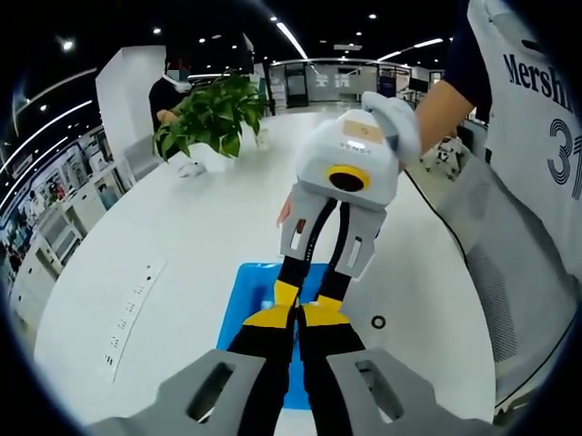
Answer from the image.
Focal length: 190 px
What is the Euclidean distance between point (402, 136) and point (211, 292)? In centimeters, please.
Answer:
30.9 cm.
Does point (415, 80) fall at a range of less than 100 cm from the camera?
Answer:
No.
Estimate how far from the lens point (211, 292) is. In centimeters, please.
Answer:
26.6 cm.
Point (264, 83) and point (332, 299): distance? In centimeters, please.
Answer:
184.6 cm.
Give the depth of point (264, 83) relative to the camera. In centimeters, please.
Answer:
141.1 cm.
